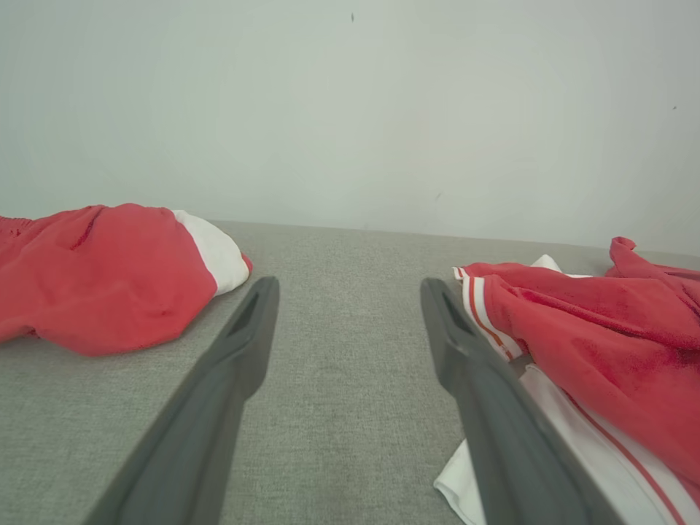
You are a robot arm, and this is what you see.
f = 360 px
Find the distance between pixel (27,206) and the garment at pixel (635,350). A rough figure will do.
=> 83 cm.
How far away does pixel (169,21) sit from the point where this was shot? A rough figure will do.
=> 48 cm.
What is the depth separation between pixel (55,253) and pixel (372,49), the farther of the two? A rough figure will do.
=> 28 cm.
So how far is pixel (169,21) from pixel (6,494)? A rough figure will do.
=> 57 cm.
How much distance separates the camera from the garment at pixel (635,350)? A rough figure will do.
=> 24 cm.
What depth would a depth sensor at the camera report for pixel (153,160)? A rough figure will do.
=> 56 cm.
